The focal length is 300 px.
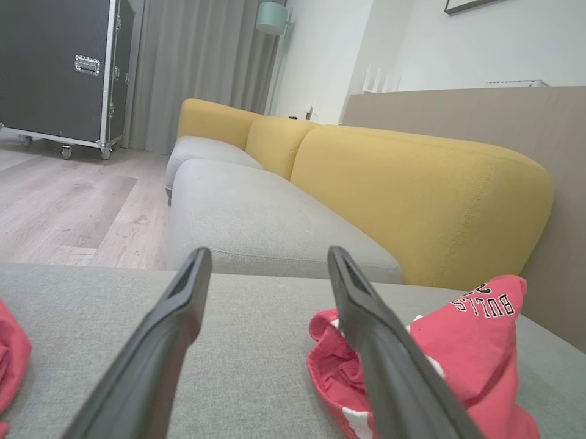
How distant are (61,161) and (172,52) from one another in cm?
169.5

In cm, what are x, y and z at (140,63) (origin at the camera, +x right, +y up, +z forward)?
(-153.3, 157.8, 292.4)

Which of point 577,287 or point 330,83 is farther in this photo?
point 330,83

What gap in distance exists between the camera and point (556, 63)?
1141 mm

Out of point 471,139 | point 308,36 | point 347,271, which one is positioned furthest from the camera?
point 308,36

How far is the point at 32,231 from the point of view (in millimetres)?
1045

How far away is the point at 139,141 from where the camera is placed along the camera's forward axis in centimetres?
312.7

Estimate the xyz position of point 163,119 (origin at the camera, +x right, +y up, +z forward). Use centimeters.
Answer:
(-139.1, 107.9, 315.2)

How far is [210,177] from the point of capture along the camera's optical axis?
3.484 feet

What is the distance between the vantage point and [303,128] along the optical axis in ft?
5.645

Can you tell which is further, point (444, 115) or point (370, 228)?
point (444, 115)

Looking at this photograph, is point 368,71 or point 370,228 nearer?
point 370,228

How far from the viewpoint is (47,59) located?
6.024ft

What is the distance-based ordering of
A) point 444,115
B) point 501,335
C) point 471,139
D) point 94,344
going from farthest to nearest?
point 444,115 > point 471,139 > point 501,335 > point 94,344

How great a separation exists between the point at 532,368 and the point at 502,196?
454 mm

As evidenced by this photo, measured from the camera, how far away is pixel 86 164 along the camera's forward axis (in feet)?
6.798

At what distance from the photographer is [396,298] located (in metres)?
0.490

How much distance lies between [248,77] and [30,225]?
9.339 feet

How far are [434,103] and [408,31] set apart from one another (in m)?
0.916

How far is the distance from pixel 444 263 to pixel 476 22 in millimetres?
1343

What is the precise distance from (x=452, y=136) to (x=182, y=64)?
2886 millimetres

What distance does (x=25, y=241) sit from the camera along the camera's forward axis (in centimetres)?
97.1

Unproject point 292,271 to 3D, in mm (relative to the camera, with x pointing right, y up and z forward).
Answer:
(-1, -114, 647)
